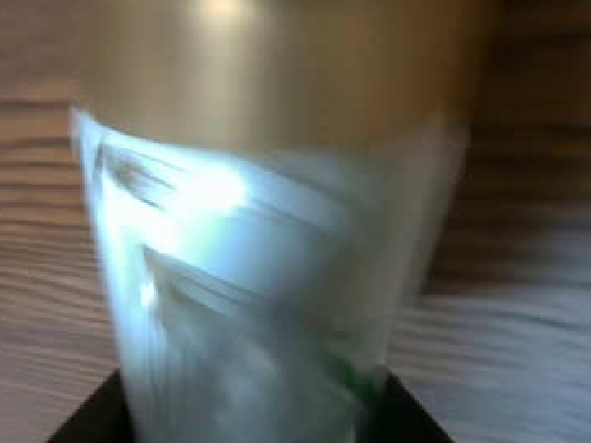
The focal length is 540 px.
[request] What's the distance to the point at [299, 438] from the camera position?
[reply] approximately 7.1cm
[request] Check if the point at [284, 15] is closer to camera than the point at [573, 233]. Yes or no?
[reply] yes
[request] Need the closer of the point at [516, 411] and the point at [517, 87] to the camera.
[reply] the point at [517, 87]
[request] Need depth of the point at [316, 74] from the camera.
[reply] approximately 7.3cm
[request] What's the camera depth reading for the point at [389, 422]?
[reply] approximately 6.8cm
